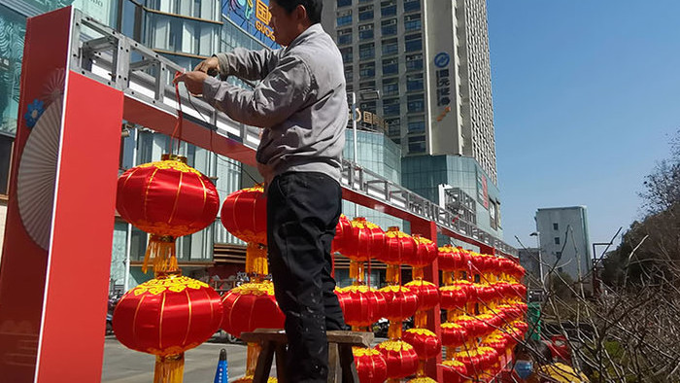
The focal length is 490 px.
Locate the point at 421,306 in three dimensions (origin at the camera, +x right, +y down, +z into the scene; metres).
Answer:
(1.11, 1.57, 6.70)

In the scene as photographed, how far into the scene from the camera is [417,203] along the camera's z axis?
26.3 feet

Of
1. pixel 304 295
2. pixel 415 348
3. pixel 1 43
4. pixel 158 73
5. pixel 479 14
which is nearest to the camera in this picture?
pixel 304 295

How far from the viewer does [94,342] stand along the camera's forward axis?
2387 millimetres

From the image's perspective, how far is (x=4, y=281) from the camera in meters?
2.39

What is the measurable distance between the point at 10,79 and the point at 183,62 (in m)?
13.1

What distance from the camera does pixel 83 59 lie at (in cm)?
250

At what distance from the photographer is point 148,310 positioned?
245 centimetres

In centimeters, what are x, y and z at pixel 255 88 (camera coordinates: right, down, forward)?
(-33, -40, 191)

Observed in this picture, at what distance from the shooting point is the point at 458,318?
29.7 ft

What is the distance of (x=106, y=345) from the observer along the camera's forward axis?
18891 millimetres

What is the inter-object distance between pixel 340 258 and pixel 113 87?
2295 centimetres

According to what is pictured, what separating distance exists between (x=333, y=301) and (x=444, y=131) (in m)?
51.5

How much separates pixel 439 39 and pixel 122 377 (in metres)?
49.1

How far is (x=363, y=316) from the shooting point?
4957 millimetres

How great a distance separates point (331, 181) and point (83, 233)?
1278mm

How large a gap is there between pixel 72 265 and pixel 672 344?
287 centimetres

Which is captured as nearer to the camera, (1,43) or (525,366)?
(525,366)

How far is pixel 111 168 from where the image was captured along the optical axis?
8.34 ft

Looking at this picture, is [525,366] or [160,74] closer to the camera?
[160,74]

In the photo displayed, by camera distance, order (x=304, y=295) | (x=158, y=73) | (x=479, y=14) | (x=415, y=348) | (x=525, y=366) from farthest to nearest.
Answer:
(x=479, y=14), (x=525, y=366), (x=415, y=348), (x=158, y=73), (x=304, y=295)

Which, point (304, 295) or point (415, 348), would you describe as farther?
point (415, 348)

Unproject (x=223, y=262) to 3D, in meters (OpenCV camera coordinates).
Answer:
(-5.62, 3.45, 23.70)
